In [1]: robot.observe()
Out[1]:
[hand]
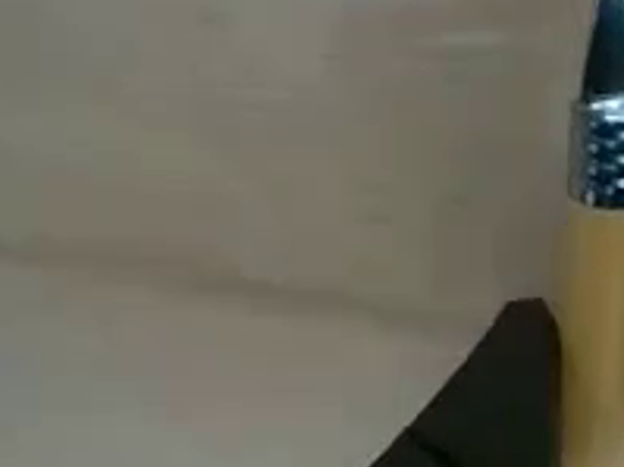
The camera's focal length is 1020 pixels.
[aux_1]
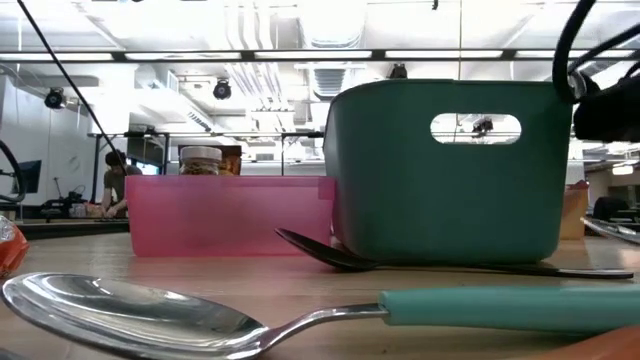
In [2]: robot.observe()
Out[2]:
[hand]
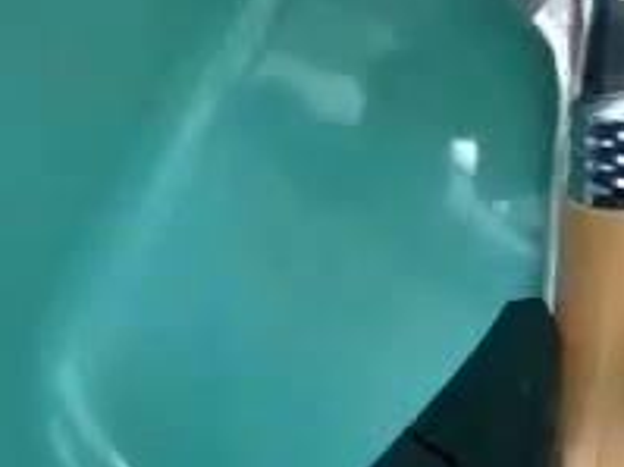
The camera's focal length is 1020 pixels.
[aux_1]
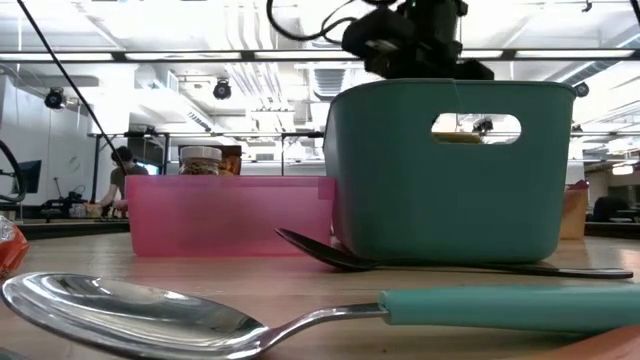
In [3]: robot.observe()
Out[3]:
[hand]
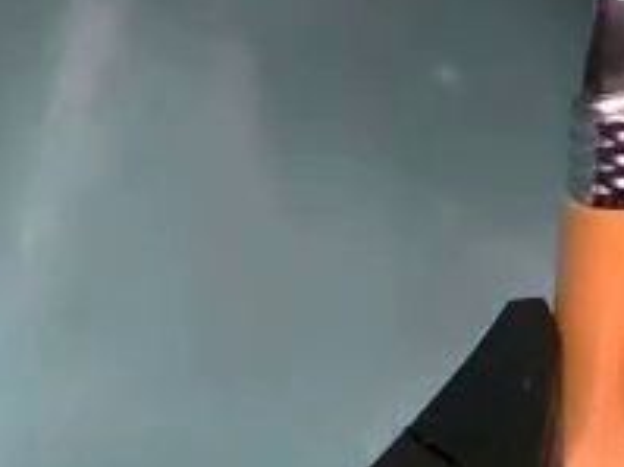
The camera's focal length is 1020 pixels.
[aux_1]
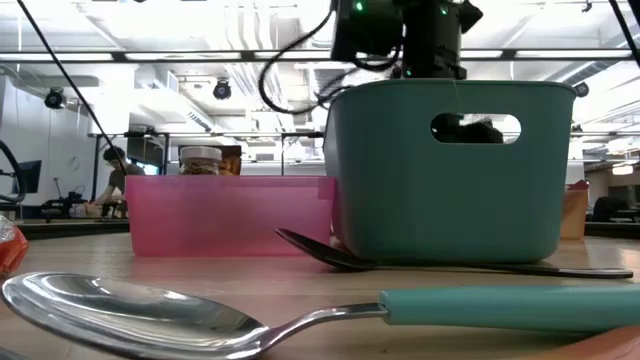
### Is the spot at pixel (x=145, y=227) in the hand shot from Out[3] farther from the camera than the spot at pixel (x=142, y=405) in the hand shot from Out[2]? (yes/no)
no

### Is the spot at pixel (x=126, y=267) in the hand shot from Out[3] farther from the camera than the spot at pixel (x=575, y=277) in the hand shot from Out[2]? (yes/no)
yes

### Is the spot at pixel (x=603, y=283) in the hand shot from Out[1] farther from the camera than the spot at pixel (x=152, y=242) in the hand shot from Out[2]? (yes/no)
no

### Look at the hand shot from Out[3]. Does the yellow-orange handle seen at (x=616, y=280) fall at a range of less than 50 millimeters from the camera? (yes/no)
no

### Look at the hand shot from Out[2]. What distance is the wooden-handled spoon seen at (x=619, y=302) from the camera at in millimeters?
91

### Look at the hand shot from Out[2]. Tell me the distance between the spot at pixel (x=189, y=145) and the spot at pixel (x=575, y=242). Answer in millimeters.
142

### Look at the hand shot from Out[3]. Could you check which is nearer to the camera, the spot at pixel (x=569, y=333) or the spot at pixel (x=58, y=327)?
spot at pixel (x=569, y=333)

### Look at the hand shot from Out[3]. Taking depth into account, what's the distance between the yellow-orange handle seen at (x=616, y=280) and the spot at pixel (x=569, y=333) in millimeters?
7

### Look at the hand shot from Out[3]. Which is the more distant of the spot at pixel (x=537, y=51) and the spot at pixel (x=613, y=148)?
spot at pixel (x=537, y=51)

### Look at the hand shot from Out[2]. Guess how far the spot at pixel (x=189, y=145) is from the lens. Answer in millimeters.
225

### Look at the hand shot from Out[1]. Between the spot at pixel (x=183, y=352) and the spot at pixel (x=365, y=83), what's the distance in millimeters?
40

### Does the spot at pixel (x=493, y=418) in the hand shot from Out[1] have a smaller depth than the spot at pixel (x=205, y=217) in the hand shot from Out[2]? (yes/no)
yes

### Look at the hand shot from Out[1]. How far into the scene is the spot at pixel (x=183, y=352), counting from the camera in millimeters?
127

